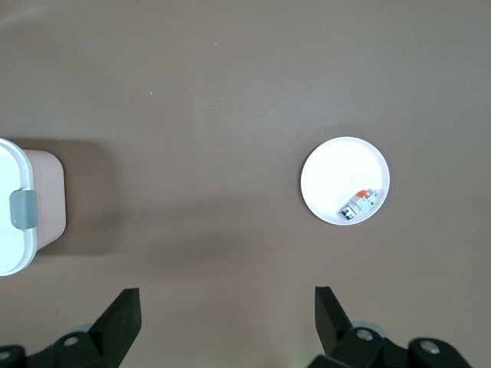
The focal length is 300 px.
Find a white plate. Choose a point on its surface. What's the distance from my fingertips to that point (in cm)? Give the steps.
Where the fingertips would meet: at (227, 293), depth ≈ 16.4 cm
White plate: at (345, 166), depth ≈ 62.4 cm
Ahead = object depth − fingertip depth = 62.4 − 16.4 = 46.0 cm
Right of the fingertips ≈ 21.7 cm
Down from the fingertips ≈ -9.9 cm
Distance = √(ahead² + right² + down²) = √(46.0² + 21.7² + (-9.9)²) = 51.8 cm
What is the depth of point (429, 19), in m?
0.591
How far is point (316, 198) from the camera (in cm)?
63.2
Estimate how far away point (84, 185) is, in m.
0.643
